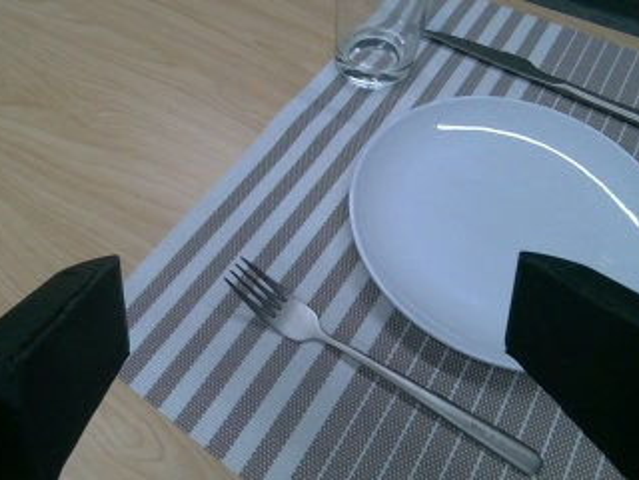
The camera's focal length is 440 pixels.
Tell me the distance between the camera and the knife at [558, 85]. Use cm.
Maybe 36.1 centimeters.
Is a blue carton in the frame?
no
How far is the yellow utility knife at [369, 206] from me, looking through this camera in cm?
I don't see any yellow utility knife in this image.
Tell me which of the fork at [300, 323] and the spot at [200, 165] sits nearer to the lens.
Pretty sure it's the fork at [300, 323].
